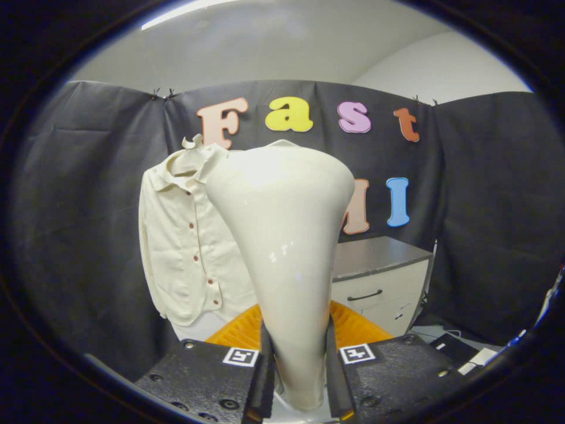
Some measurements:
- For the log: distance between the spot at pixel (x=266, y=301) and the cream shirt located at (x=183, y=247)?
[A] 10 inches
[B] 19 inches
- [B] 19 inches
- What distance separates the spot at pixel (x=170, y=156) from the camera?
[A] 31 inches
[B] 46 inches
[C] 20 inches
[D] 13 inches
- [C] 20 inches
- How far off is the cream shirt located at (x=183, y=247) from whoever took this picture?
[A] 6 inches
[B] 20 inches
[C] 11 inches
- [B] 20 inches
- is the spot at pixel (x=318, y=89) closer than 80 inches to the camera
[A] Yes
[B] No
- [A] Yes
